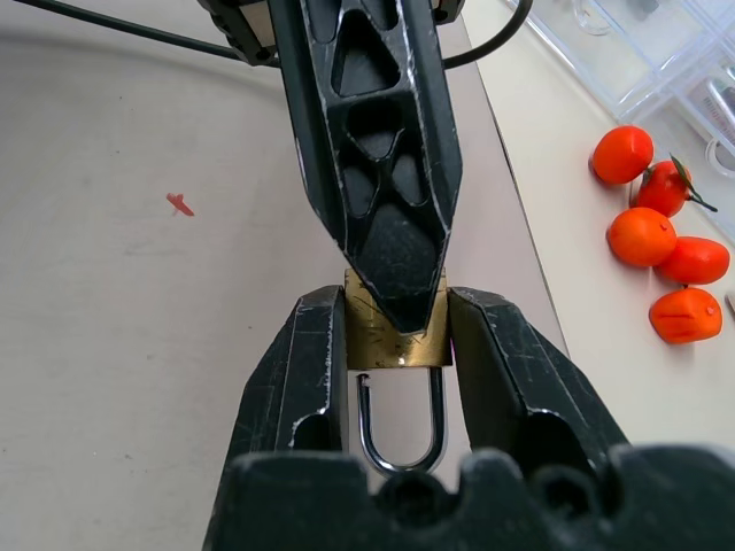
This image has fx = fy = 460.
In this photo, of the surface at (571, 300) and the surface at (207, 212), the one closer to the camera is the surface at (207, 212).
Of the surface at (330, 302) and the surface at (152, 32), the more remote from the camera is the surface at (152, 32).
The surface at (403, 35) lies at roughly 7 cm from the camera.
